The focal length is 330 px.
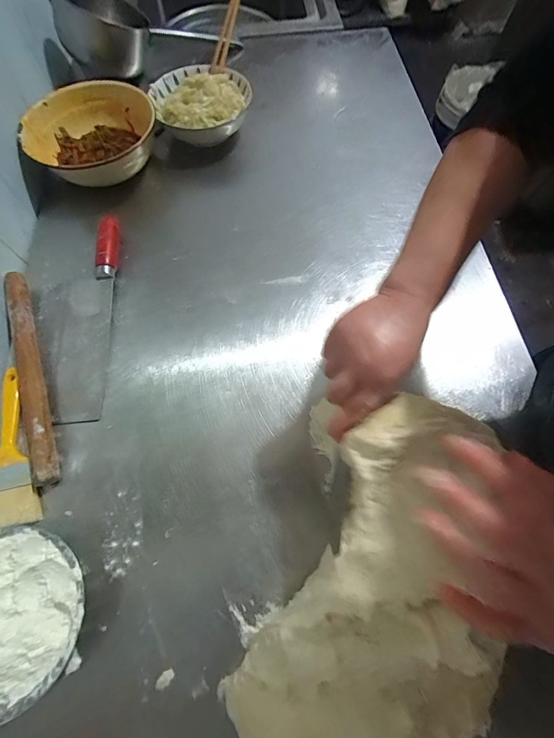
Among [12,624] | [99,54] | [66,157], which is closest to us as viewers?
[12,624]

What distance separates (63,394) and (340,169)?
573mm

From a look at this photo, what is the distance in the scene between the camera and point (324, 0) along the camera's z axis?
76.2 centimetres

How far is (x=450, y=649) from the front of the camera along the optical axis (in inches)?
9.13

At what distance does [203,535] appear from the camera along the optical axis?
1.200ft

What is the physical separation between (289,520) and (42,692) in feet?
0.853

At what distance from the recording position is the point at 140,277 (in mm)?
495

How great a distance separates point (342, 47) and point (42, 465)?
38.49 inches

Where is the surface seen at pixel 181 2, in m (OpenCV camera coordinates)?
(-0.297, -1.142, 1.033)

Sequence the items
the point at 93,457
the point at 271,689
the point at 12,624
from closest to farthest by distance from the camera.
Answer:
the point at 271,689
the point at 12,624
the point at 93,457

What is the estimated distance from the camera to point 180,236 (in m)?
0.524

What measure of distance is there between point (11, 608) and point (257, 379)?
1.102 ft

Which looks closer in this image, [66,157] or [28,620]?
[28,620]

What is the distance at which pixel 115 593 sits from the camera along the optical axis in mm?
349

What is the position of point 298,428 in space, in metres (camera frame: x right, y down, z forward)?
(0.027, 0.074, 0.409)

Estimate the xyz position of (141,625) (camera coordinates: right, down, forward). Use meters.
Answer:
(-0.138, 0.263, 0.339)

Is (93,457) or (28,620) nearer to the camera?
(28,620)

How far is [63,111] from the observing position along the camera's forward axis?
56.4 centimetres

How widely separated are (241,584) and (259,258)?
433 mm

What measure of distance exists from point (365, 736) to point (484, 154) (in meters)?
0.454

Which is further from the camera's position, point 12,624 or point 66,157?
point 66,157

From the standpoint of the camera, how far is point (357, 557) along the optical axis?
26.5cm

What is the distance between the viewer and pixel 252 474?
0.389 meters
